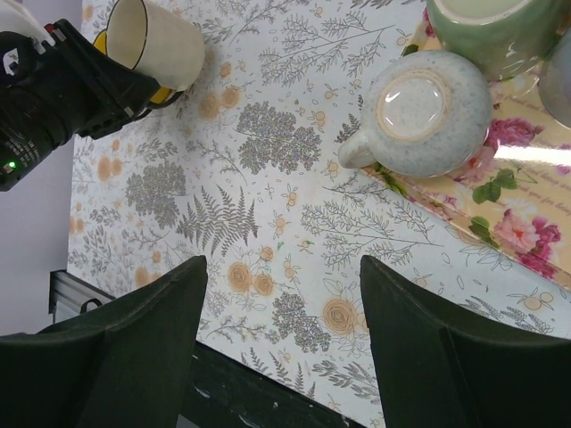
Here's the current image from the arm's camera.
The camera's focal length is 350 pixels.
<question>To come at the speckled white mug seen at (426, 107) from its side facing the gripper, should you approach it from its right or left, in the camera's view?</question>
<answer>left</answer>
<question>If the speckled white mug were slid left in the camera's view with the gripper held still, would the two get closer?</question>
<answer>yes</answer>
